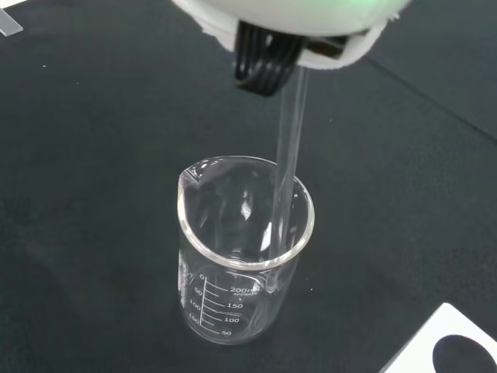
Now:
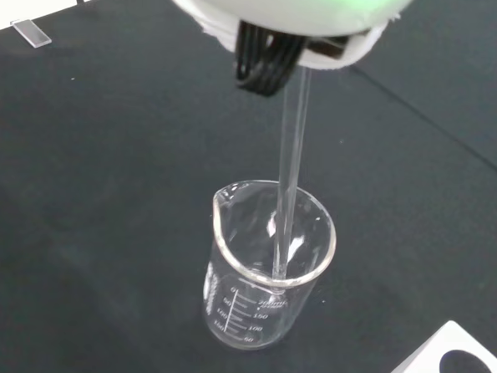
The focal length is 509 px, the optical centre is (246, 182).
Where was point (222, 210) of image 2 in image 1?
[188, 191]
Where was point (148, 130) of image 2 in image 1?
[123, 116]
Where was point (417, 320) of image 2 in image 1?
[414, 306]
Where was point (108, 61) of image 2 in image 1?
[81, 47]
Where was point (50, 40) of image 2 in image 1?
[22, 28]
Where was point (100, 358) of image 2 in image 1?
[66, 358]
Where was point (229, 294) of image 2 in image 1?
[199, 283]
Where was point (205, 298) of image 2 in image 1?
[179, 289]
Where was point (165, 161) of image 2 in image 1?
[141, 148]
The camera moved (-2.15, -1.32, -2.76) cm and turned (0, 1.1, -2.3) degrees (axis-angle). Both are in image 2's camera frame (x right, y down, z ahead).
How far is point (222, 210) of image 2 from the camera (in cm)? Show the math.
Match in image 1: (188, 191)
Lens distortion: small
Corrected for the turn = (188, 191) rotated by (0, -1.1, 2.3) degrees = (178, 188)
Shift in x = 178 - 222 = -44 px
Pixels from centre = 178 - 246 = -68 px
Depth = (focal length · move right - pixels from centre · move ahead) / shift = (509 · (-2.15) - (-68) · (-2.76)) / (-44) = (-1094.35 - 187.68) / (-44) = -1282.03 / (-44) = 29.1 cm
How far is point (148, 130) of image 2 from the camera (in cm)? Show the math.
Match in image 1: (123, 116)
Lens distortion: small
Corrected for the turn = (123, 116) rotated by (0, -1.1, 2.3) degrees = (115, 111)
Shift in x = 115 - 148 = -33 px
Pixels from centre = 115 - 246 = -131 px
Depth = (focal length · move right - pixels from centre · move ahead) / shift = (509 · (-2.15) - (-131) · (-2.76)) / (-33) = (-1094.35 - 361.56) / (-33) = -1455.91 / (-33) = 44.1 cm
